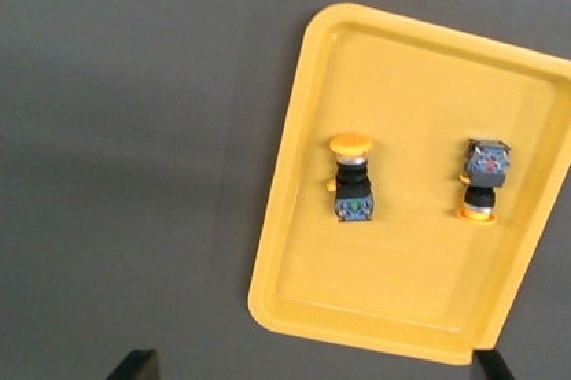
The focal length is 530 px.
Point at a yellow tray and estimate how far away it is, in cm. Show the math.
Position in the image: (416, 281)
Edges: (277, 158), (543, 225)
Apparent size = sqrt((543 - 277)^2 + (225 - 158)^2) = 274 px
Actual size ≈ 26.3 cm
Distance = focal length * actual size / apparent size = 530 * 26.3 / 274 = 50.9 cm
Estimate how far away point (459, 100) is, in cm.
49.7
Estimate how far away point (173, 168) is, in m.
0.51
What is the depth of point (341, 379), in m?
0.61
